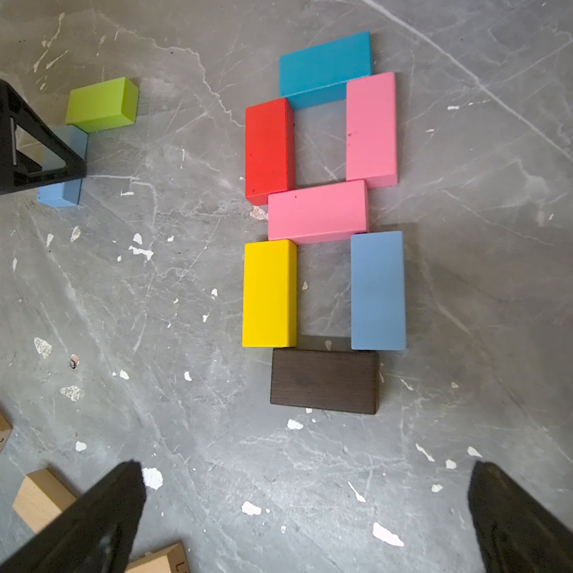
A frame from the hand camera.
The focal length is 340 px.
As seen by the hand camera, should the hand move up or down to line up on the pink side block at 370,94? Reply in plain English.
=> Up, as the camera sees it.
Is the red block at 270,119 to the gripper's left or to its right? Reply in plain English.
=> Left!
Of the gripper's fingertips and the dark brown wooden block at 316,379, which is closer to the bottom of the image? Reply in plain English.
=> The gripper's fingertips are closer to the bottom edge than the dark brown wooden block at 316,379.
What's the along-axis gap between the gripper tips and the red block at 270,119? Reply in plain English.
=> The red block at 270,119 is 0.177 metres ahead.
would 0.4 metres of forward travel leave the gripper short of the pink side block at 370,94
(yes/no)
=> No
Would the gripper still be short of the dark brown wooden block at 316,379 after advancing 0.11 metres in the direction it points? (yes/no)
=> No
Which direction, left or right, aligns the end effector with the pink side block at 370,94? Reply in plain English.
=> From what I can see, right.
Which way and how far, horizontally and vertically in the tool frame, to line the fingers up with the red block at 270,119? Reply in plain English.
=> Aligning the claw with the red block at 270,119 in the tool frame takes 0.020 metres to the left and 0.081 metres up.
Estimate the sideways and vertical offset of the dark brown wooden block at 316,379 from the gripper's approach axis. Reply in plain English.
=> It's 0.009 metres to the right and 0.037 metres down.
